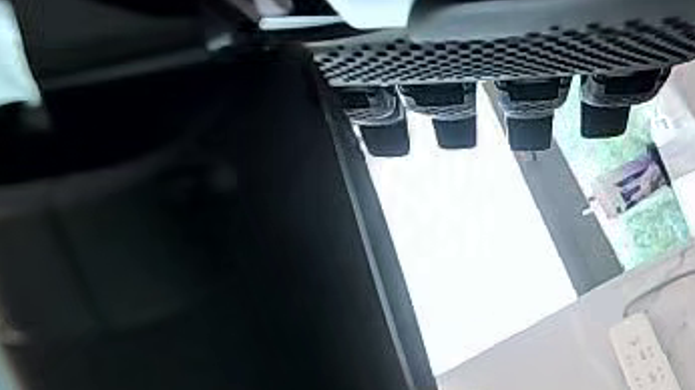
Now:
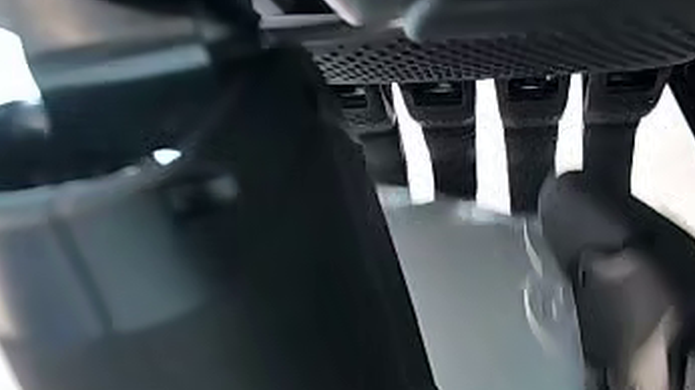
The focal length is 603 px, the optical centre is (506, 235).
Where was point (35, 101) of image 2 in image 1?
on the gripper
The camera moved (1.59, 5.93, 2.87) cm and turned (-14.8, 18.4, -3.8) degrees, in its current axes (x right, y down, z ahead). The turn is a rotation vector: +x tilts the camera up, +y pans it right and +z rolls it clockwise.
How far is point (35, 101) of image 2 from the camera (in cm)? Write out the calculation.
Match in image 1: it moves with the camera, so can't triangulate
Depth ≈ 5.0 cm
